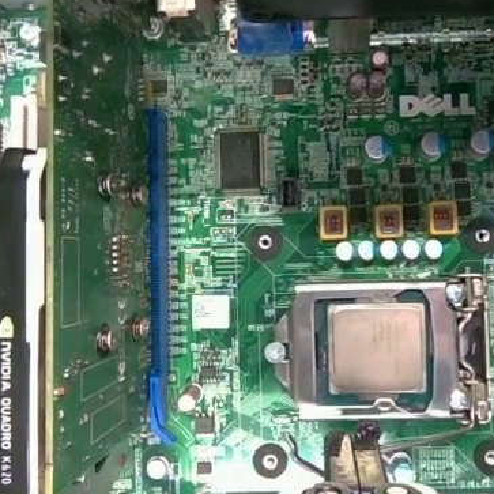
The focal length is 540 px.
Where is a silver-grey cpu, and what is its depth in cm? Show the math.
Pixel: (379, 349)
Edges: (328, 349), (426, 349)
Size in the image = 426 - 328 = 98 px
True size ≈ 3.3 cm
Depth = focal length × true size / size in the image = 540 × 3.3 / 98 = 18.2 cm
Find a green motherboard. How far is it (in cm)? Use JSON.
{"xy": [287, 166], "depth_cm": 19.0}
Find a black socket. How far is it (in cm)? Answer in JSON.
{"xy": [312, 351], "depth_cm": 18.3}
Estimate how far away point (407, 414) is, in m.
0.18
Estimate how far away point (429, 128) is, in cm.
18.9
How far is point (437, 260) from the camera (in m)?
0.18
